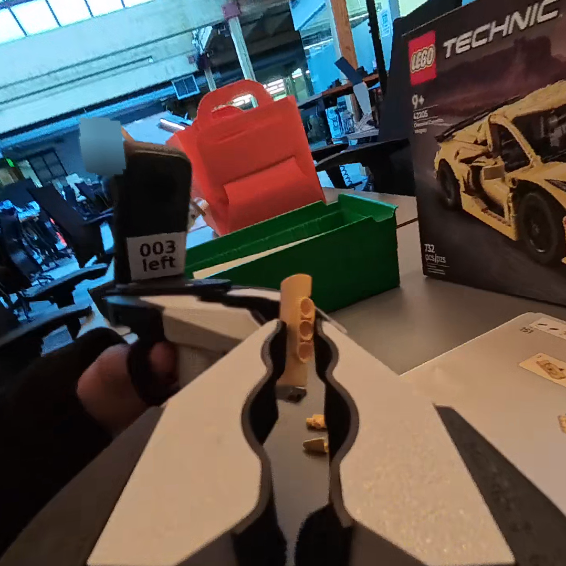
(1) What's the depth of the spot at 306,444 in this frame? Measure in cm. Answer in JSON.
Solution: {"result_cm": 31.4}
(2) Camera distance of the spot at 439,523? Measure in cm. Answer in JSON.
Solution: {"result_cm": 6.2}
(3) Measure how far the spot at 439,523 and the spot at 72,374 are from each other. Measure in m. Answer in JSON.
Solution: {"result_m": 0.304}
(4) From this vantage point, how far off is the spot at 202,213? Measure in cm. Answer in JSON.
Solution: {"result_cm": 99.5}
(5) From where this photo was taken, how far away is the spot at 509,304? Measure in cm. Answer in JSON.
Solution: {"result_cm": 43.2}
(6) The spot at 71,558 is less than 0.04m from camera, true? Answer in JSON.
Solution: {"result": false}
